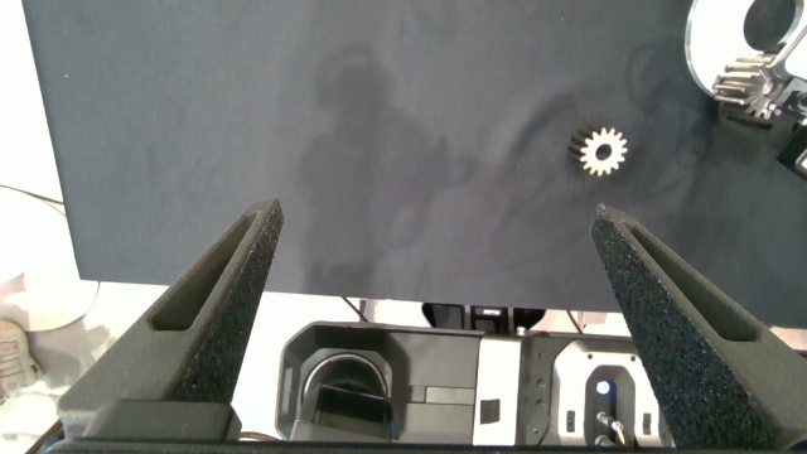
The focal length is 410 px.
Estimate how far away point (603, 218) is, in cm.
11.9
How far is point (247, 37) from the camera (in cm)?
32.3
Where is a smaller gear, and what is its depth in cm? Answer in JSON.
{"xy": [598, 149], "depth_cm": 36.0}
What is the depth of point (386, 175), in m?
0.373
